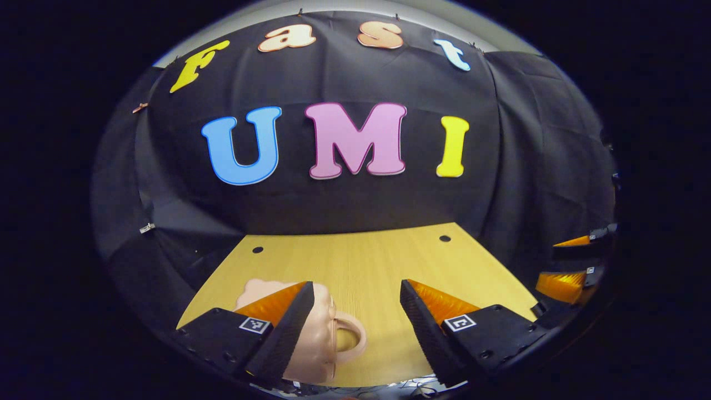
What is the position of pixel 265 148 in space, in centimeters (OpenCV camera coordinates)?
(-26.6, -18.4, 46.0)

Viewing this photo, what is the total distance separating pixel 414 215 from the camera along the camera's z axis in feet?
2.125

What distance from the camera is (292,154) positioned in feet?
1.612

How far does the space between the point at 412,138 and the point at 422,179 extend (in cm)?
16.2

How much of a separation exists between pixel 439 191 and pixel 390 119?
336mm

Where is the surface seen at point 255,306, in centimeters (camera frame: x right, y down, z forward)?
(-6.3, 7.4, 8.1)

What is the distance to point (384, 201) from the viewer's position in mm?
608

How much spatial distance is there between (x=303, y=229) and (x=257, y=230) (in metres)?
0.205

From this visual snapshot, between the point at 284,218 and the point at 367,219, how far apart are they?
0.308 m

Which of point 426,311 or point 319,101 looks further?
point 319,101

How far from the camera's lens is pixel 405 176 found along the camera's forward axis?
0.566 m

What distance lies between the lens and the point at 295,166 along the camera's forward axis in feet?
1.681

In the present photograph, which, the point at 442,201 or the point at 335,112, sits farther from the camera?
the point at 442,201

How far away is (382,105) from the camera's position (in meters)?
0.441

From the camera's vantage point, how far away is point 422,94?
420mm

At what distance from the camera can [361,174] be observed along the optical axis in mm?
551

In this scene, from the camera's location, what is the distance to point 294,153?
491mm

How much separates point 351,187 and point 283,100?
37.9cm

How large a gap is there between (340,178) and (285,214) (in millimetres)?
254

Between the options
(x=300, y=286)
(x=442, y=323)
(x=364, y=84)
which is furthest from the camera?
(x=364, y=84)

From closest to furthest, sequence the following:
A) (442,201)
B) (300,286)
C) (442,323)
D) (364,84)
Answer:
(442,323), (300,286), (364,84), (442,201)

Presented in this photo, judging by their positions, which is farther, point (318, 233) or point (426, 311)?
point (318, 233)

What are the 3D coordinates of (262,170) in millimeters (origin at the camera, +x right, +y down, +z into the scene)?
(-292, -117, 498)
